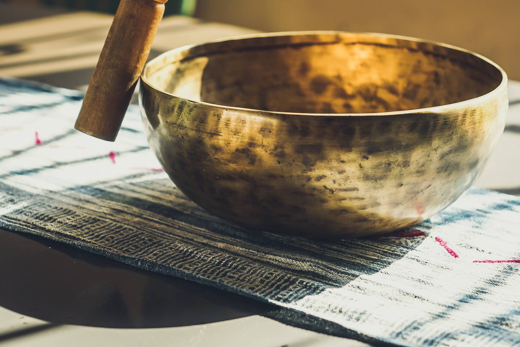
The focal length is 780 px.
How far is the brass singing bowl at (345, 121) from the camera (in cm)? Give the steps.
Edge pixels: (141, 119), (505, 119)
Actual size ≈ 23.7 cm
Size in the image = 505 − 141 = 364 px
Depth = focal length × actual size / size in the image = 780 × 23.7 / 364 = 50.8 cm
